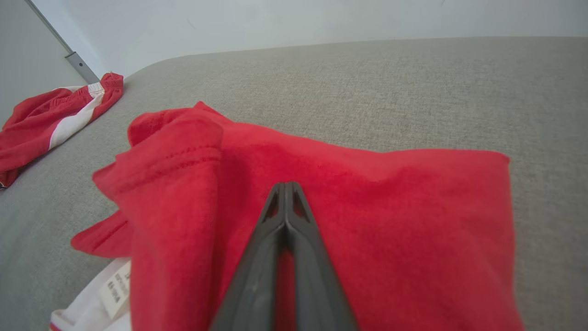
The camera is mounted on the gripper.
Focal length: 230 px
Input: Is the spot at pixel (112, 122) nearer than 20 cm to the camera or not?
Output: Nope
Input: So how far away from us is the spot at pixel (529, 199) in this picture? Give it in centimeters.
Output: Approx. 10.0 cm
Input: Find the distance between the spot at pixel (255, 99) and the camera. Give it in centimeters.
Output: Approx. 21.4 cm
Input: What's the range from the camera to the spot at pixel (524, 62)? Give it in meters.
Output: Approx. 0.172 m
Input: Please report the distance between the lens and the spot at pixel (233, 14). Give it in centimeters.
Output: Approx. 49.1 cm
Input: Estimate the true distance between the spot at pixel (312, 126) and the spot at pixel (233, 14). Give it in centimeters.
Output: Approx. 46.5 cm
